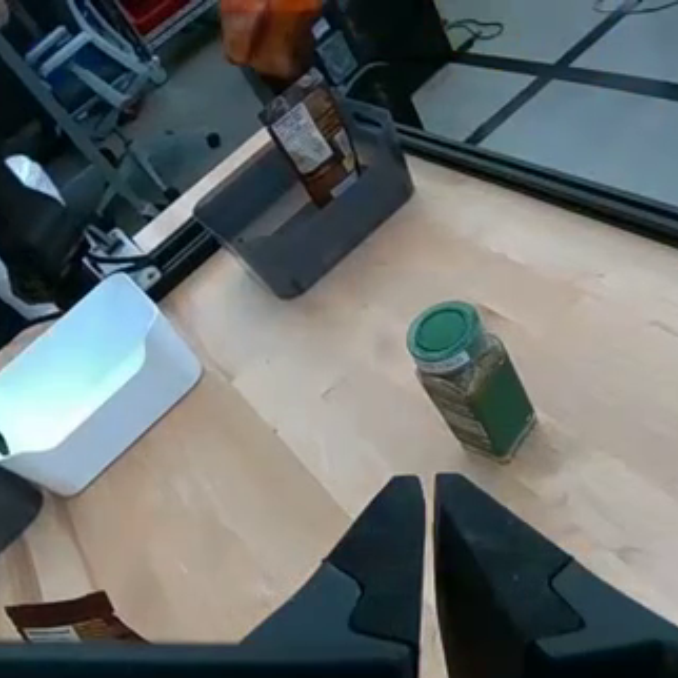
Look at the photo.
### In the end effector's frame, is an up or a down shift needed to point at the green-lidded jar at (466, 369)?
down

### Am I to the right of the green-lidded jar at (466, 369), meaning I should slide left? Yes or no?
no

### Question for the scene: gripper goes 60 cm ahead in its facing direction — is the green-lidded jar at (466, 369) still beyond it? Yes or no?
no

